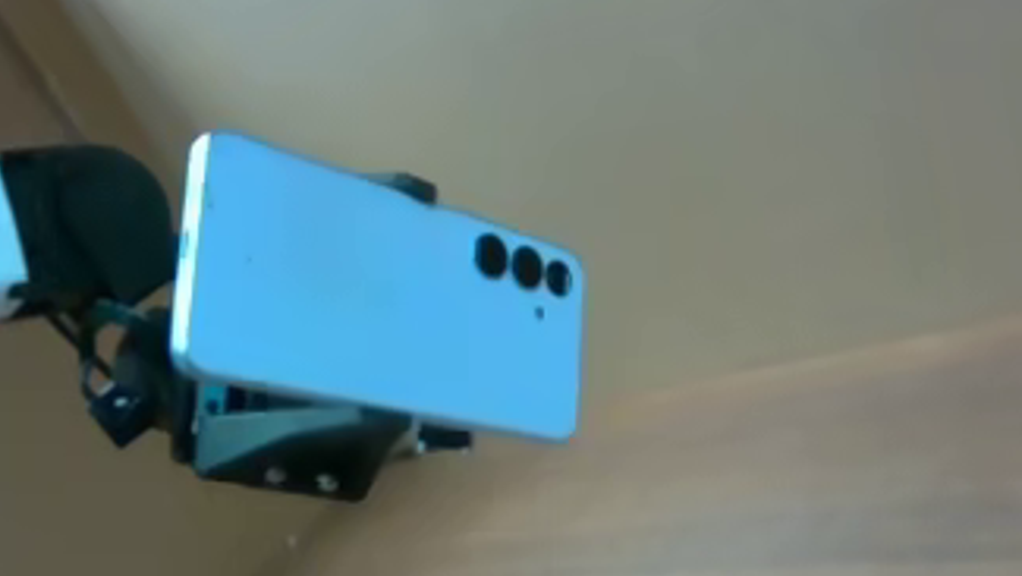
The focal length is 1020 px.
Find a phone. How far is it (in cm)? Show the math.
Location: (366, 300)
Endpoints: (362, 403), (401, 192)
Size in the image = sqrt((401 - 362)^2 + (403 - 192)^2) = 215 px
Physical size ≈ 6.7 cm
Distance from the camera = focal length * physical size / size in the image = 1020 * 6.7 / 215 = 31.8 cm
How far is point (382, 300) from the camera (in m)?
0.310
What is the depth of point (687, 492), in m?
0.681
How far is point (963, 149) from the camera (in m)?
0.593
